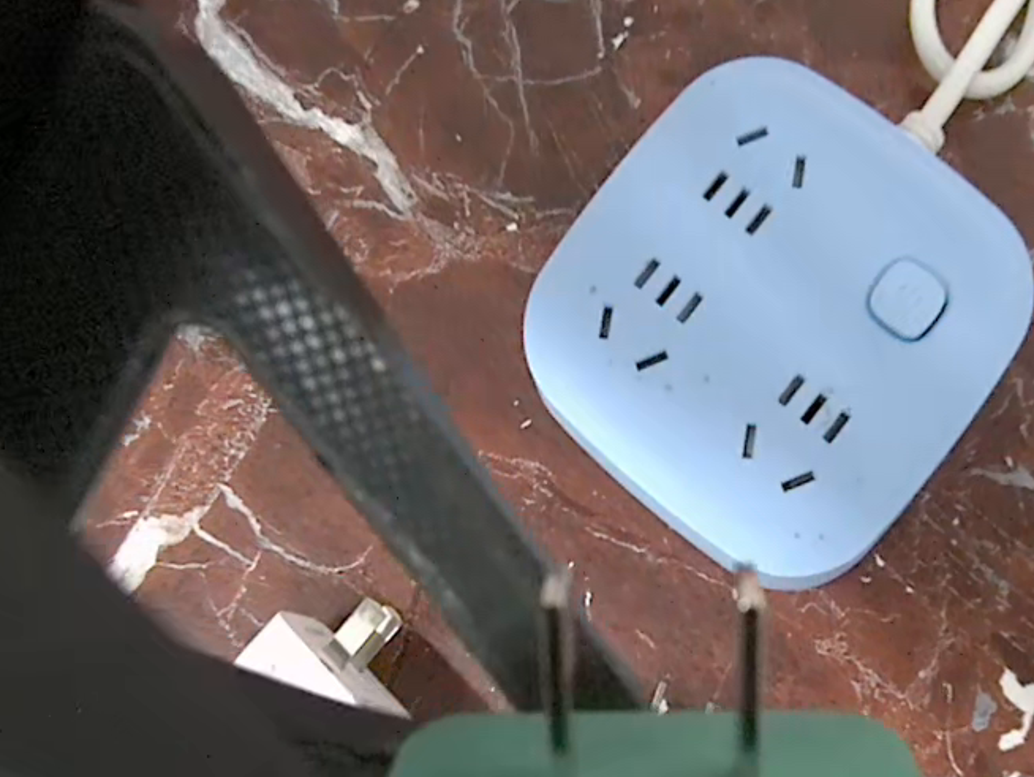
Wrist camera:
Q: Would the centre of the photo get closer to the blue power strip if the blue power strip were nudged slightly rightward? Return JSON.
A: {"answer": "no"}
Q: Sorting the image centre and the blue power strip by x ascending, which comes first, the object or the centre? Return JSON.
A: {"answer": "the centre"}
